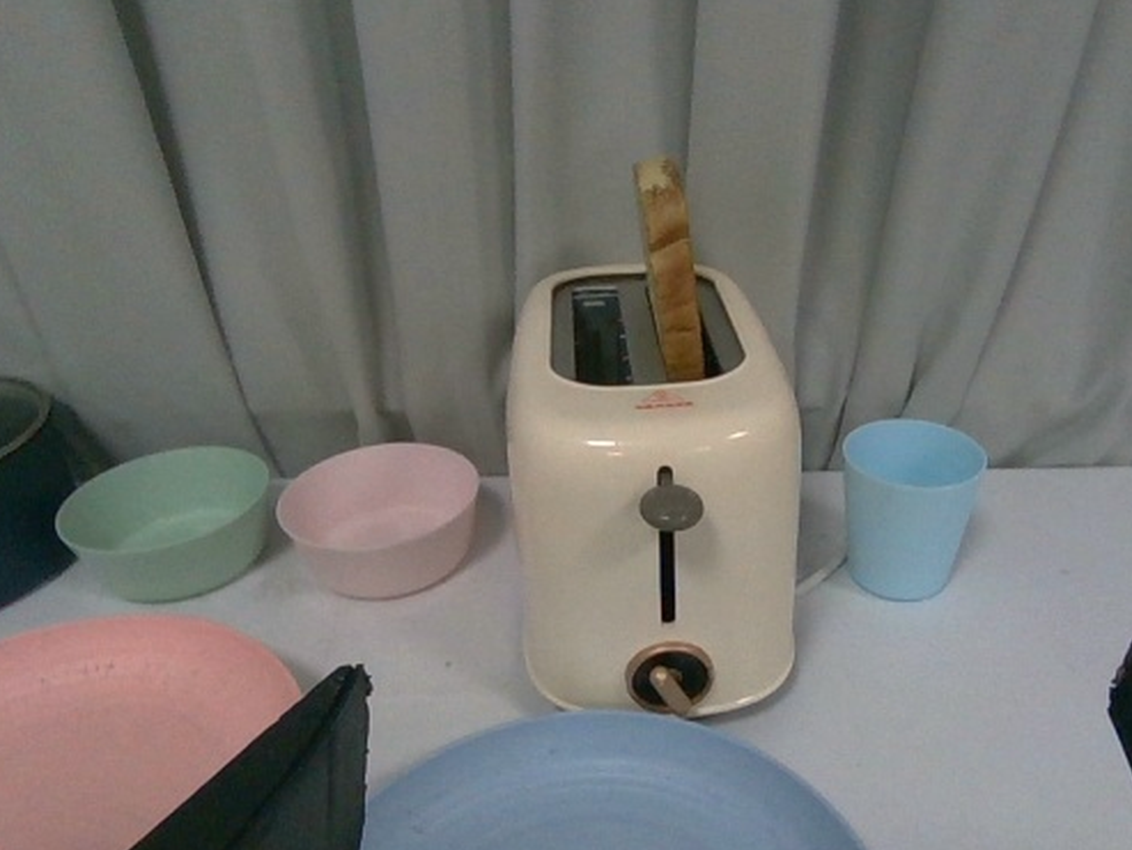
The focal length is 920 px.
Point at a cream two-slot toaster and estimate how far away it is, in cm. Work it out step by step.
Pixel: (653, 483)
Edge pixels: (513, 490), (797, 490)
Size in the image = 797 - 513 = 284 px
Physical size ≈ 12.2 cm
Depth = focal length * physical size / size in the image = 920 * 12.2 / 284 = 39.5 cm
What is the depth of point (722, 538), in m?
0.383
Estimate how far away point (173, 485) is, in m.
0.598
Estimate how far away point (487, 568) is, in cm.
56.2
